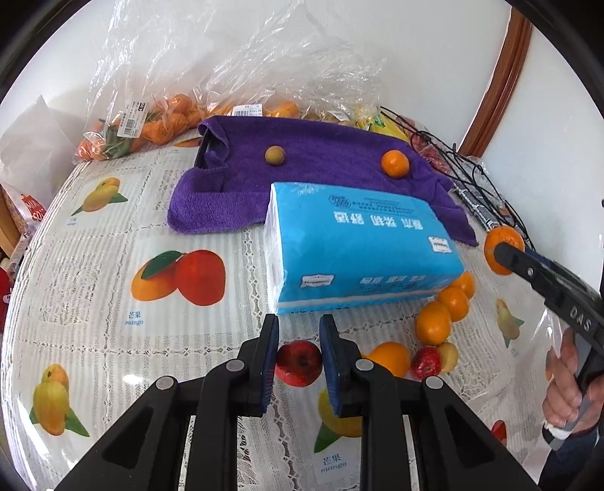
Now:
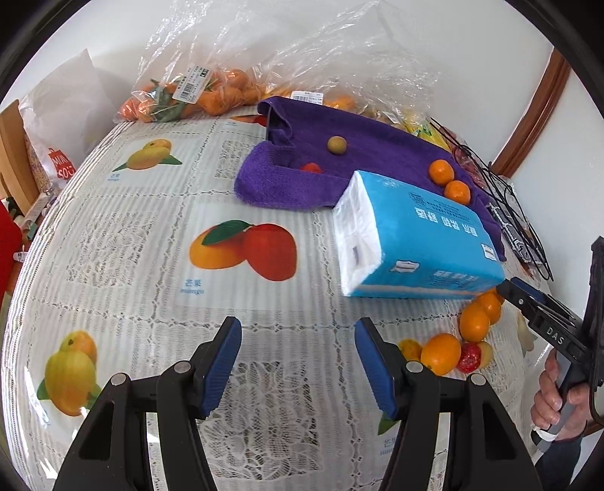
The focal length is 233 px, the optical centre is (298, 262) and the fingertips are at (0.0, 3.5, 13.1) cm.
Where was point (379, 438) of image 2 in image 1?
[316, 456]
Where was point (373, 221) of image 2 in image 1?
[279, 237]
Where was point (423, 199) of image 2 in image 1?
[347, 200]
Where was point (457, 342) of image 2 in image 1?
[407, 349]
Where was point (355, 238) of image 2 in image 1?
[272, 255]
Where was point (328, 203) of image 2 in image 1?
[257, 220]
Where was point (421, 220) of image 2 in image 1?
[340, 225]
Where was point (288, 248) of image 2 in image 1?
[216, 272]
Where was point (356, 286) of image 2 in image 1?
[276, 305]
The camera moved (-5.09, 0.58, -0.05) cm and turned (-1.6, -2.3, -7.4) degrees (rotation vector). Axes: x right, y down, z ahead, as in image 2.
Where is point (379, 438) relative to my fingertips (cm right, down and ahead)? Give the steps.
Same point in image 1: (316, 456)
Lens distortion: too large to triangulate
Depth: about 11.3 cm
Right of the camera: about 5.3 cm
Down from the camera: about 11.5 cm
From the fingertips = (right, down, depth) - fingertips = (5.3, 11.5, 11.3) - (0.0, 3.5, 13.1) = (5.3, 8.0, -1.8) cm
Would closing now pinch that exact spot? no
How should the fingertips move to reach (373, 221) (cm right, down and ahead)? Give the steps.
Same point in image 1: (279, 237)
Lens distortion: small
Corrected for the turn = (279, 237) rotated by (1.6, 2.3, 7.4) degrees = (292, 229)
Disparity in x = 292 - 373 = -81 px
Pixels from centre = 292 - 298 = -6 px
Depth = (focal length * move right - pixels from centre * move ahead) / disparity = (233 * (-5.09) - (-6) * (-0.05)) / (-81) = (-1185.97 - 0.3) / (-81) = -1186.27 / (-81) = 14.6 cm
Right of the camera: about 4.9 cm
Down from the camera: about -2.7 cm
From the fingertips = (right, down, depth) - fingertips = (4.9, -2.7, 14.6) - (0.0, 3.5, 13.1) = (4.9, -6.2, 1.5) cm
Would closing now pinch that exact spot? no
